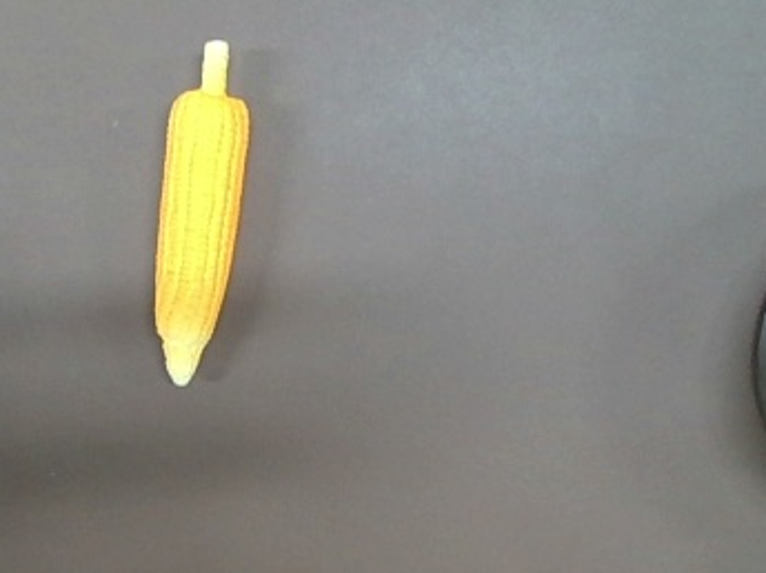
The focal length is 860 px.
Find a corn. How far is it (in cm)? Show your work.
Position in the image: (207, 129)
Edge pixels: (183, 385), (217, 41)
Size in the image = sqrt((217 - 183)^2 + (385 - 41)^2) = 346 px
Actual size ≈ 21.2 cm
Distance from the camera = focal length * actual size / size in the image = 860 * 21.2 / 346 = 52.7 cm
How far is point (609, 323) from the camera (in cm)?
54.9
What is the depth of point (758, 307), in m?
0.541
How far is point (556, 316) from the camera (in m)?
0.551
